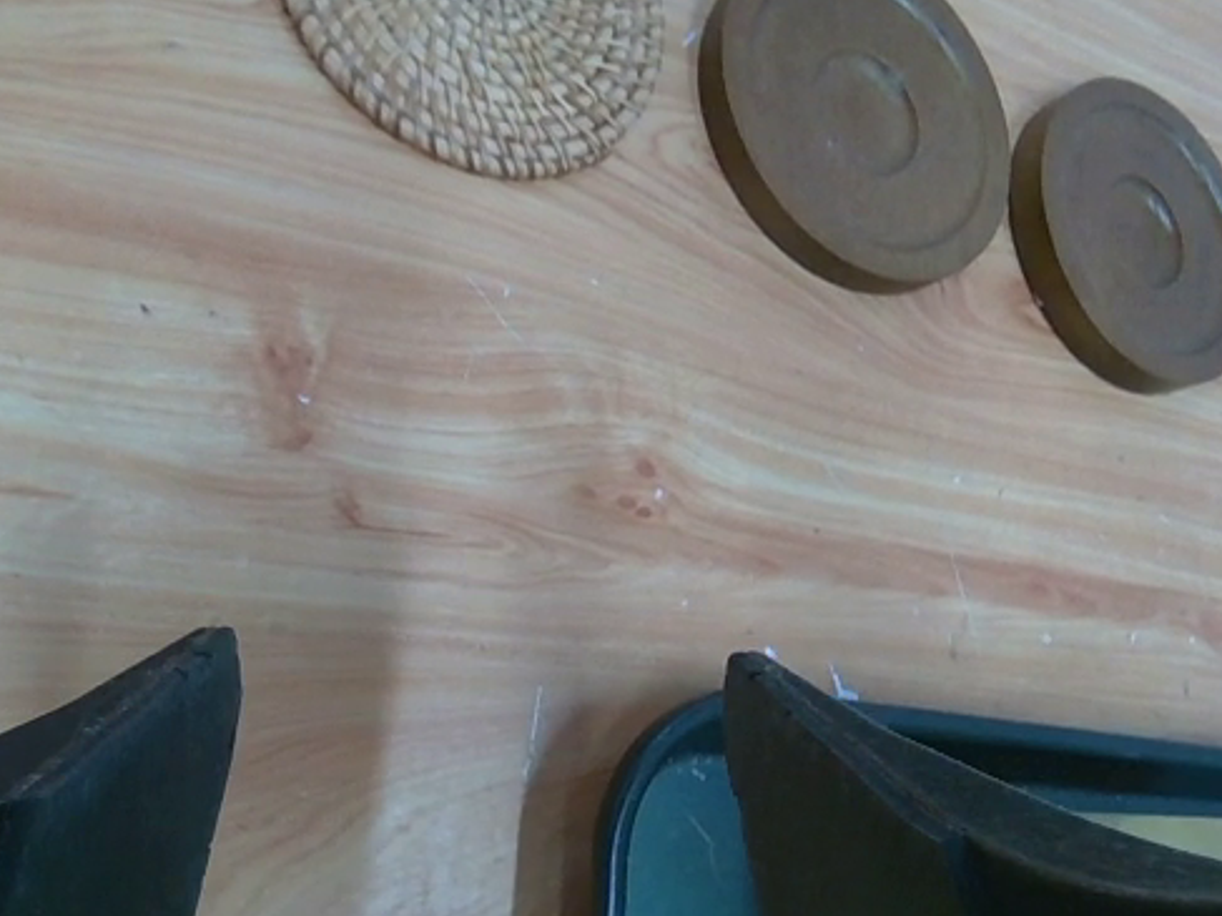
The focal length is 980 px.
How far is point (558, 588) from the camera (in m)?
0.23
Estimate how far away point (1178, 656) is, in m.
0.32
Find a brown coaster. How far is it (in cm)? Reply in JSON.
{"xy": [1132, 244], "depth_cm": 32.7}
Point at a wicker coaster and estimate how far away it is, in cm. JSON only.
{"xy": [503, 51], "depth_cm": 24.5}
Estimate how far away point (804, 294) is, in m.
0.28
